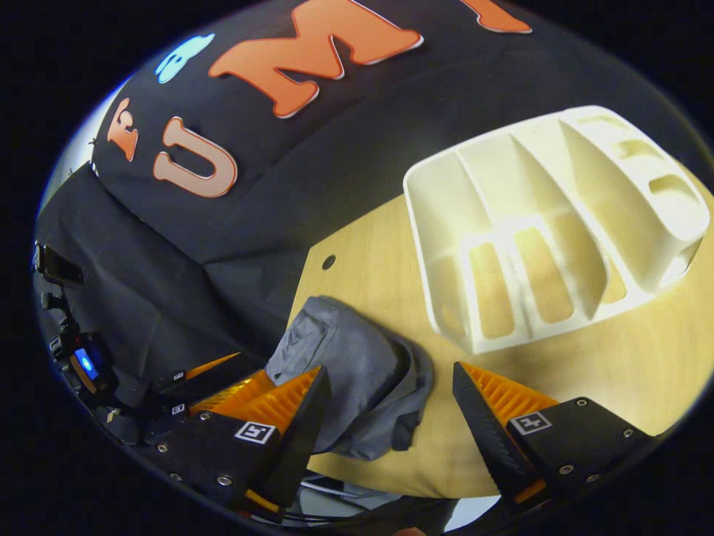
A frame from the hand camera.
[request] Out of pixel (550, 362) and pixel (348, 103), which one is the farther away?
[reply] Pixel (348, 103)
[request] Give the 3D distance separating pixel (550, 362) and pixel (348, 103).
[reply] About 0.537m
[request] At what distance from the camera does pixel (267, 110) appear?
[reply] About 0.337m
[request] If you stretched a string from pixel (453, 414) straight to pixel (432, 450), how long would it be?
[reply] About 0.065m
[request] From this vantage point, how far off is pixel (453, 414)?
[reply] About 0.226m
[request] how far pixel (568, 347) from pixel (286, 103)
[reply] About 0.604m
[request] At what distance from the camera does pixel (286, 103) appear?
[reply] About 0.329m
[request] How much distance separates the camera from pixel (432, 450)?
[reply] About 0.206m
